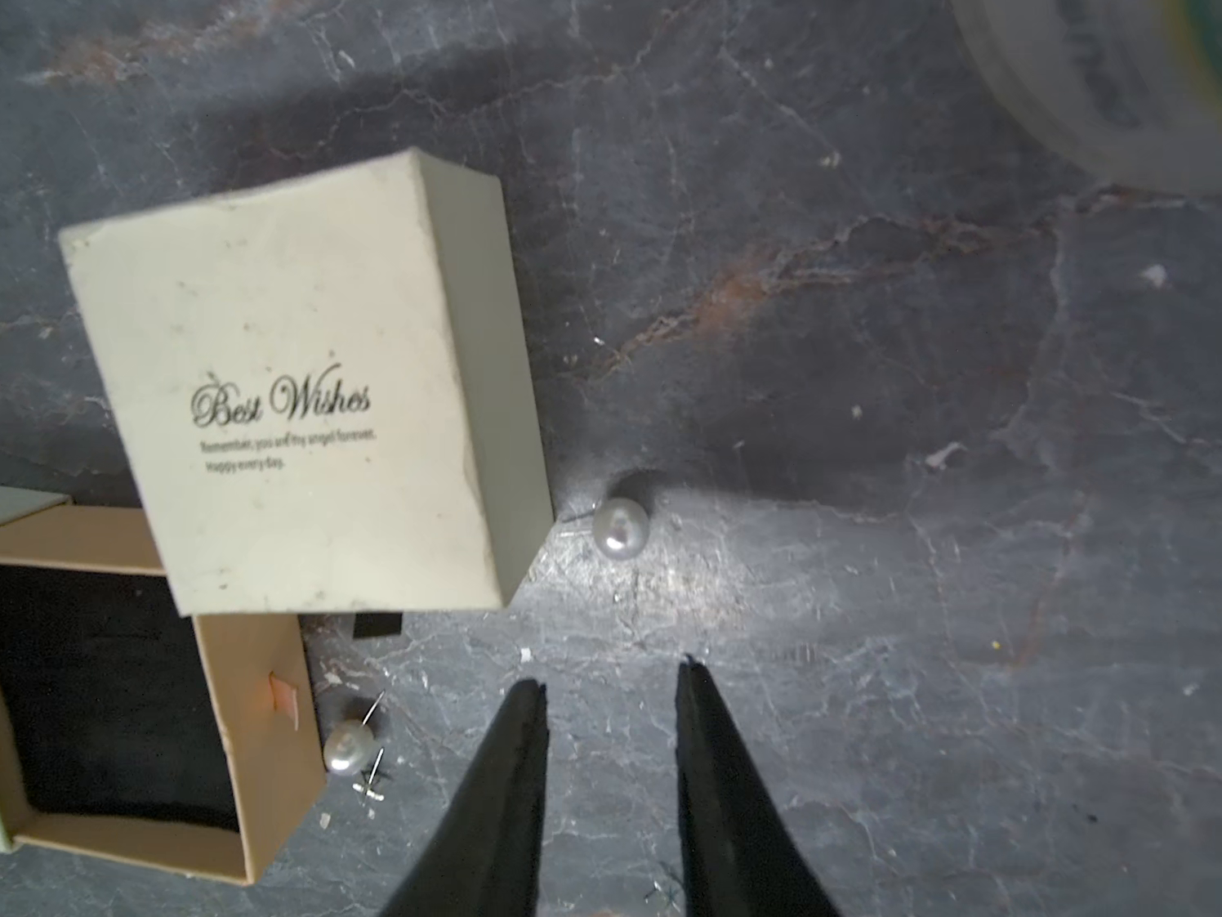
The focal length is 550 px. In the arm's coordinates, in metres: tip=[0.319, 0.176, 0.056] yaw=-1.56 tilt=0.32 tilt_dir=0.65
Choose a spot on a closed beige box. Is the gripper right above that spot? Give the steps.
Closed beige box: at (314, 394)
Spot straight below the gripper: (640, 586)
Offset right in the image: about -0.057 m
Offset up in the image: about 0.050 m
Image right, in the arm's axes = (cos(yaw), sin(yaw)) = (cos(-1.56), sin(-1.56)) = (0.011, -1.000)
Image up, in the arm's axes = (-sin(yaw), cos(yaw)) = (1.000, 0.011)
Move = offset right * image right + offset up * image up = -0.057 * (0.011, -1.000) + 0.050 * (1.000, 0.011) = (0.049, 0.058) m
New position = tip + move = (0.319, 0.176) + (0.049, 0.058) = (0.368, 0.234) m
Distance to move = sqrt(0.049^2 + 0.058^2) = 0.076 m
Lined up (within 0.02 m)? 0.076 >= 0.02, so no
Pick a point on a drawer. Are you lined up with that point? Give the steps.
Drawer: at (85, 684)
Spot straight below the gripper: (640, 586)
Offset right in the image: about -0.158 m
Offset up in the image: about -0.037 m
Image right, in the arm's axes = (cos(yaw), sin(yaw)) = (cos(-1.56), sin(-1.56)) = (0.011, -1.000)
Image up, in the arm's axes = (-sin(yaw), cos(yaw)) = (1.000, 0.011)
Move = offset right * image right + offset up * image up = -0.158 * (0.011, -1.000) + (-0.037) * (1.000, 0.011) = (-0.039, 0.158) m
New position = tip + move = (0.319, 0.176) + (-0.039, 0.158) = (0.280, 0.334) m
Distance to move = sqrt((-0.039)^2 + 0.158^2) = 0.163 m
Lined up (within 0.02 m)? 0.163 >= 0.02, so no
